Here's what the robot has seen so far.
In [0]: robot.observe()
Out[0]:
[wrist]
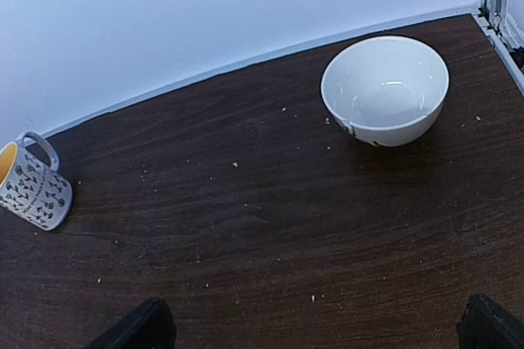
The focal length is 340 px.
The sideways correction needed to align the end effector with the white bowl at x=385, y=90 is eight centimetres right.
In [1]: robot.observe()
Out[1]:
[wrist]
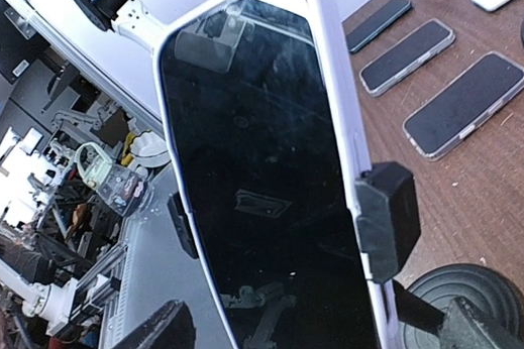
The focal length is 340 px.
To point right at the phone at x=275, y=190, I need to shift one centimetre left and three centimetres up.
